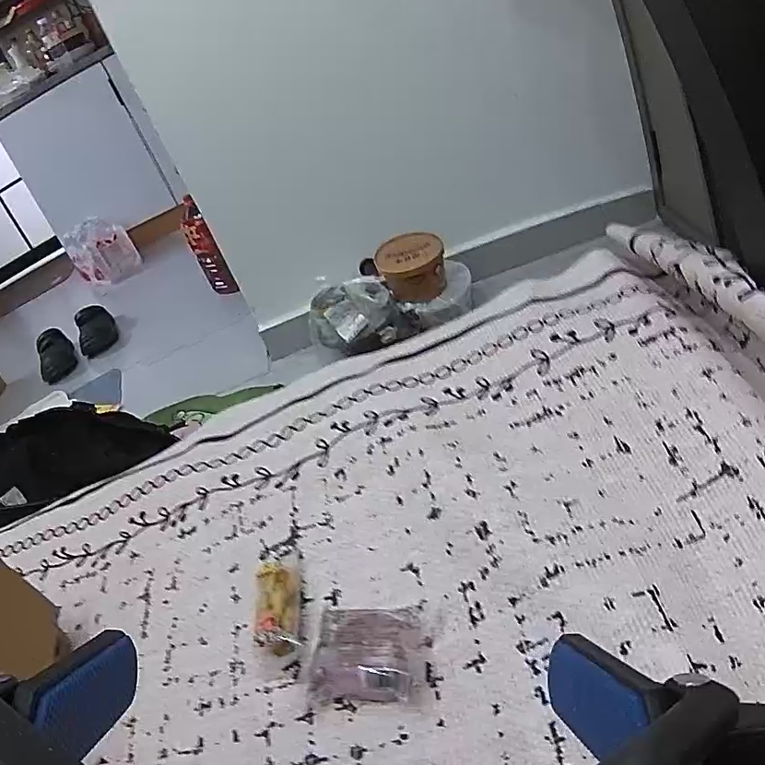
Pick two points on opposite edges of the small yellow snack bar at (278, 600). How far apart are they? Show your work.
Actual size ≈ 4.6 cm
Edges: (277, 655), (280, 559)
Apparent size = √((280 - 277)² + (655 - 559)²) = 96 px
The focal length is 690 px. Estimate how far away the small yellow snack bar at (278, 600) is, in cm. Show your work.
Distance = focal length × actual size / apparent size = 690 × 4.6 / 96 = 33.1 cm
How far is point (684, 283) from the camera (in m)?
0.329
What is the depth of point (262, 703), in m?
0.292
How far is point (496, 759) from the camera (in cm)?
23.2
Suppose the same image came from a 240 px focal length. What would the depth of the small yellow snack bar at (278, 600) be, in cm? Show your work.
Distance = focal length × actual size / apparent size = 240 × 4.6 / 96 = 11.5 cm
